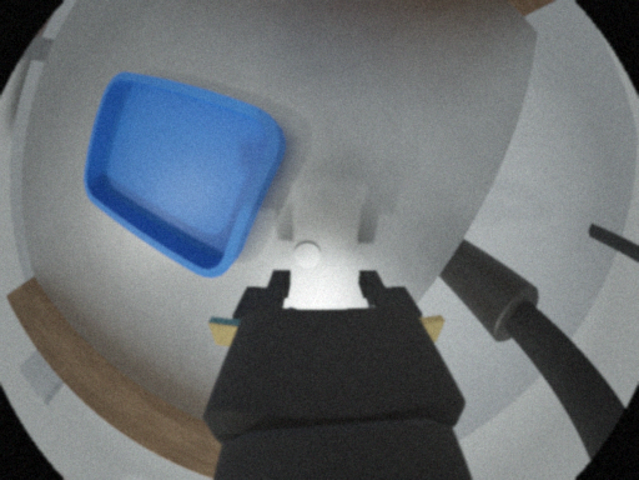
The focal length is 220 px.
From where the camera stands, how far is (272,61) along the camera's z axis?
124 mm

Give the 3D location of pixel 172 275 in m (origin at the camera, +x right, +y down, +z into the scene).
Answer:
(-0.149, 0.036, 0.184)

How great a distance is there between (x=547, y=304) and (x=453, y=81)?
7.388 ft

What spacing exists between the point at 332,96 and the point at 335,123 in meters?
0.021

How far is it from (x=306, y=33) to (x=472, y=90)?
0.148m

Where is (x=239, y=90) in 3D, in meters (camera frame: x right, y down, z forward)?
(-0.062, -0.115, 0.132)

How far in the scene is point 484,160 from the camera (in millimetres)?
146

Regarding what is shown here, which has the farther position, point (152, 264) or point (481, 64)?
point (152, 264)

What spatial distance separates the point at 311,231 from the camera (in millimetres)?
169

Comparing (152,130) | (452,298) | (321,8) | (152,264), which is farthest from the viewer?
(452,298)

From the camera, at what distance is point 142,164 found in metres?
0.144

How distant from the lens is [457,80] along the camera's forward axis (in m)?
0.123

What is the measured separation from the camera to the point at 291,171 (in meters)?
0.154

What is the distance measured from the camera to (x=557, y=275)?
1.001m

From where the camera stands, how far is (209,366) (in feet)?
0.758

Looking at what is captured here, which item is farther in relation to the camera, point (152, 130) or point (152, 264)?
point (152, 264)

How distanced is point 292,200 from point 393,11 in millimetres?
193
